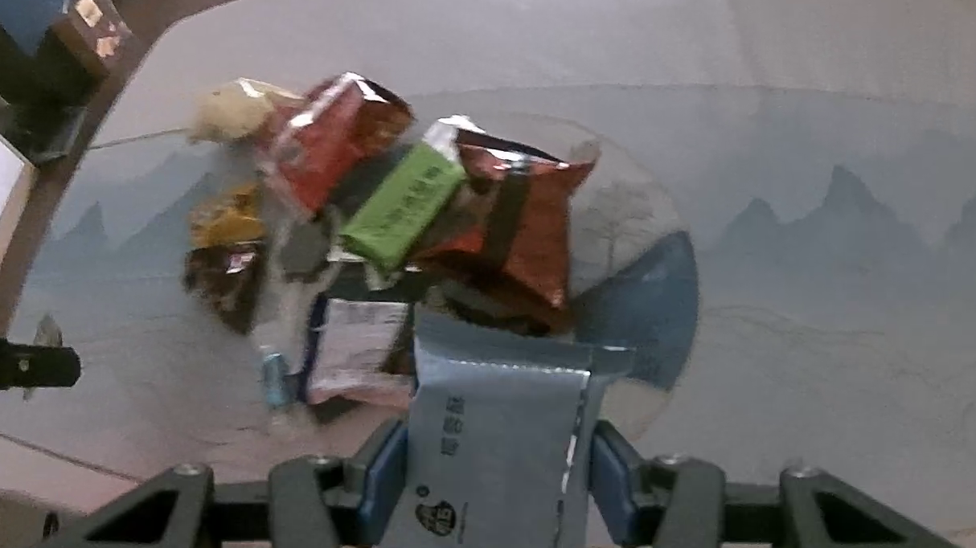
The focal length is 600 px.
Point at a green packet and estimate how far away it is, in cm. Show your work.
Location: (424, 180)
Edge pixels: (364, 257), (441, 152)
Apparent span = sqrt((441 - 364)**2 + (257 - 152)**2) = 130 px
Actual span ~ 8.1 cm
Depth = focal length * actual span / apparent span = 600 * 8.1 / 130 = 37.4 cm
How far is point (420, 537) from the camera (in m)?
0.129
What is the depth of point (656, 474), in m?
0.099
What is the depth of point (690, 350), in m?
0.304
